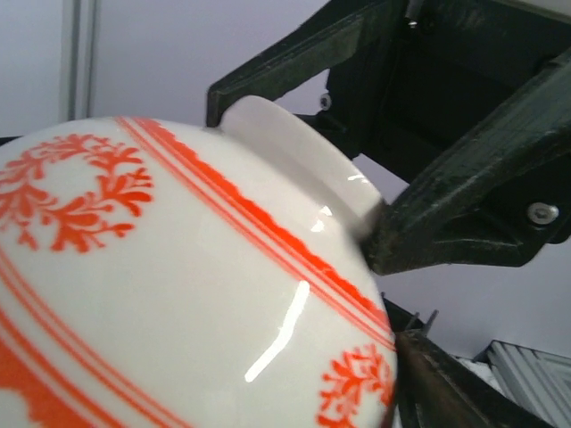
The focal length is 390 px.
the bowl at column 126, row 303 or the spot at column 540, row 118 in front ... the bowl at column 126, row 303
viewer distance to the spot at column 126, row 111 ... 52 cm
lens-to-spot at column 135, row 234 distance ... 6 cm
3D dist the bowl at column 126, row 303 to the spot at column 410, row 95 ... 12 cm
